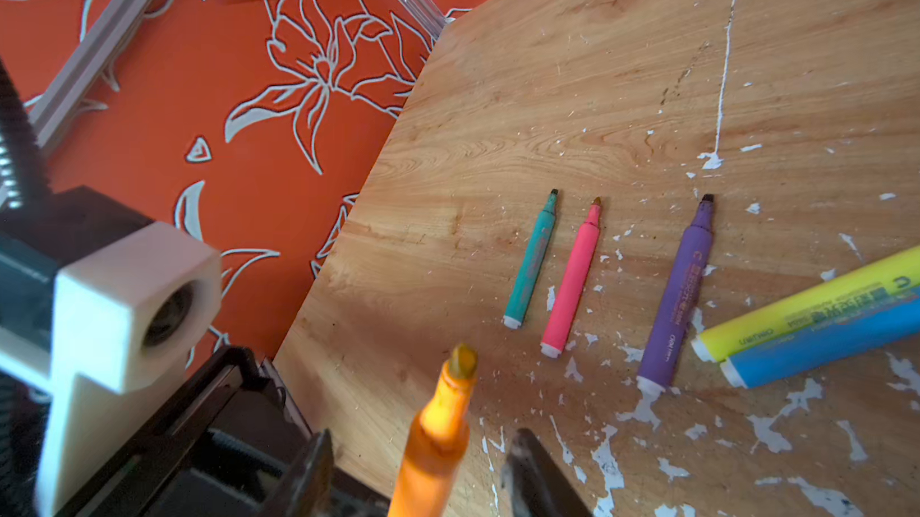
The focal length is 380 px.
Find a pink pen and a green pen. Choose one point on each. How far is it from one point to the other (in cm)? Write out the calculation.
Pink pen: pixel (566, 299), depth ≈ 27.6 cm
Green pen: pixel (544, 224), depth ≈ 32.7 cm
Difference in the image plane ≈ 5.2 cm
Depth difference = 32.7 − 27.6 = 5.1 cm
Total distance = √(difference in the image plane² + depth difference²) = √(5.2² + 5.1²) = 7.3 cm
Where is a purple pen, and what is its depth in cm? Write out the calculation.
Position in the image: (682, 287)
Edges: (652, 383), (711, 194)
Size in the image = √((711 − 652)² + (383 − 194)²) = 198 px
Actual size ≈ 11.9 cm
Depth = focal length × actual size ÷ size in the image = 380 × 11.9 ÷ 198 = 22.8 cm
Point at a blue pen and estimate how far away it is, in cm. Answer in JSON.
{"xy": [836, 334], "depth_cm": 16.7}
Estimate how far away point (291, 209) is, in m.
0.70
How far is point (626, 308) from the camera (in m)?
0.25
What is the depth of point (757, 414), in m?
0.18
